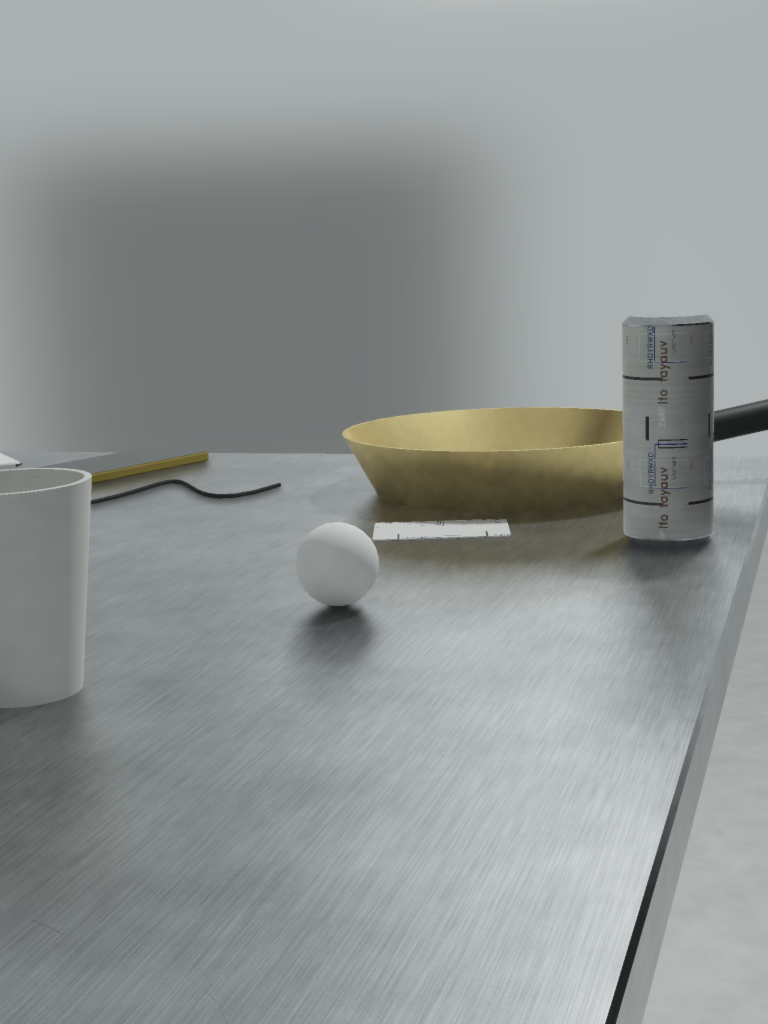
distance from the can near (x=668, y=428) to the phone near (x=134, y=462)	20.9 inches.
measured depth of the card near (x=441, y=529)	37.2 inches.
nearer item, the surface at (x=495, y=848) vs the surface at (x=542, y=471)	The surface at (x=495, y=848).
measured depth of the phone near (x=134, y=462)	48.6 inches.
foreground pick, the can near (x=668, y=428) vs the surface at (x=762, y=712)	The can near (x=668, y=428).
the surface at (x=347, y=536) camera range	29.4 inches.
the surface at (x=729, y=424) distance to camera	42.2 inches.
